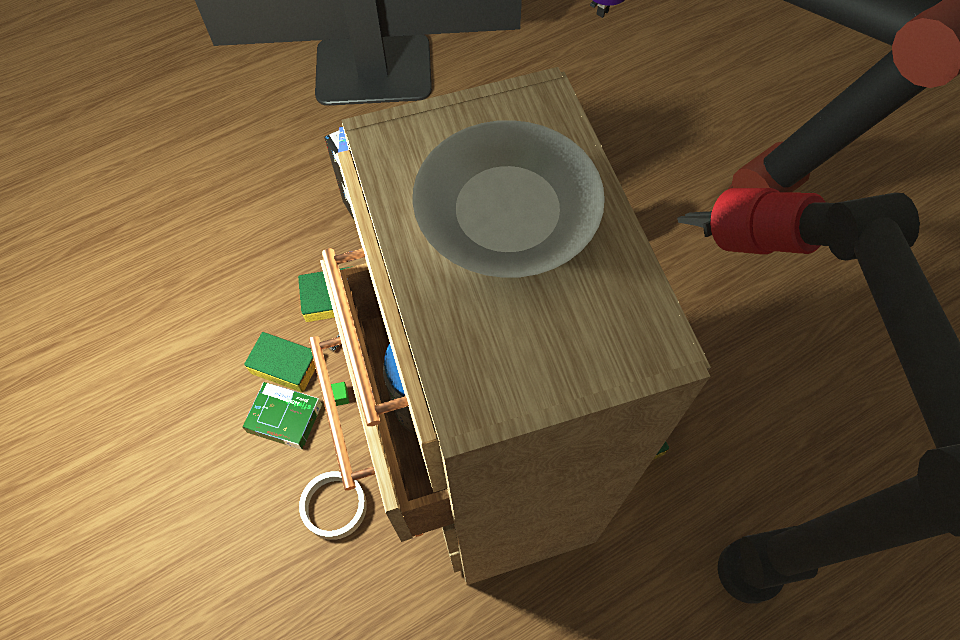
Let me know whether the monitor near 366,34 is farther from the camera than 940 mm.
Yes
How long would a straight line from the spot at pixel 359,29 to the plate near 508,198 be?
893 mm
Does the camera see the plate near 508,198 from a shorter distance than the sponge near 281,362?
Yes
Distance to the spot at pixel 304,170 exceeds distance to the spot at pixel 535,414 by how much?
849 mm
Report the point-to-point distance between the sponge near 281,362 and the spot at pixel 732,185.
801 mm
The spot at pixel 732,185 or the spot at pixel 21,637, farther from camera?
The spot at pixel 732,185
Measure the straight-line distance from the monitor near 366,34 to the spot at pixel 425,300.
953 mm
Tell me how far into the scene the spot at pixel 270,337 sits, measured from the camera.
1163 mm
